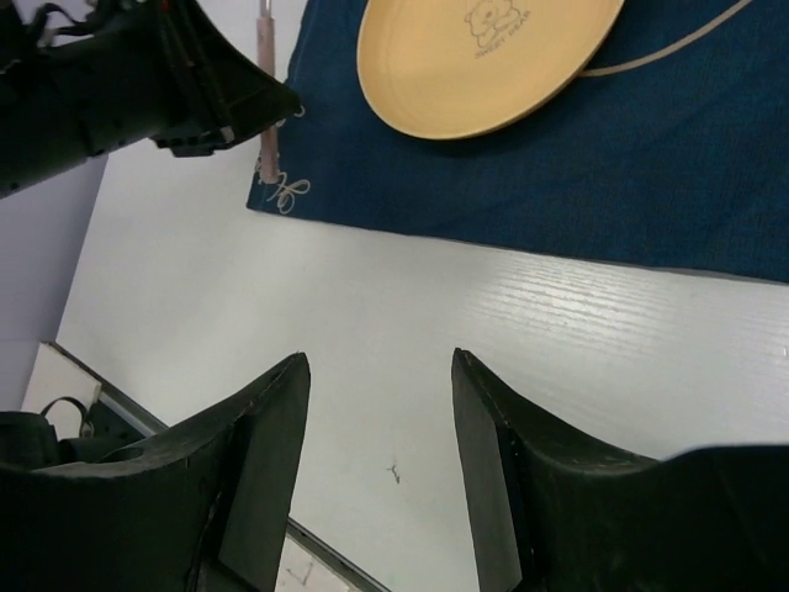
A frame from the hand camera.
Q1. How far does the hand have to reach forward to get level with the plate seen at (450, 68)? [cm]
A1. Only counting the approach direction, the plate seen at (450, 68) is forward of the fingertip plane by 27.5 cm.

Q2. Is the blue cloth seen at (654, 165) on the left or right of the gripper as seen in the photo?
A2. The blue cloth seen at (654, 165) is positioned to the gripper's right.

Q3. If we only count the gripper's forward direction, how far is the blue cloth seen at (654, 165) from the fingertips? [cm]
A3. The gripper's remaining advance to be level with the blue cloth seen at (654, 165) is 14.8 cm.

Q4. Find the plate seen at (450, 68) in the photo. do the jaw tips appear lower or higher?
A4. The jaw tips are lower in the photo.

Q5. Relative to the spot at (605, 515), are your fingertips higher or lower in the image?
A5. The fingertips are higher in the image.

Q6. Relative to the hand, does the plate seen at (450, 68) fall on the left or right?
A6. The side of the gripper that the plate seen at (450, 68) is on is the right.

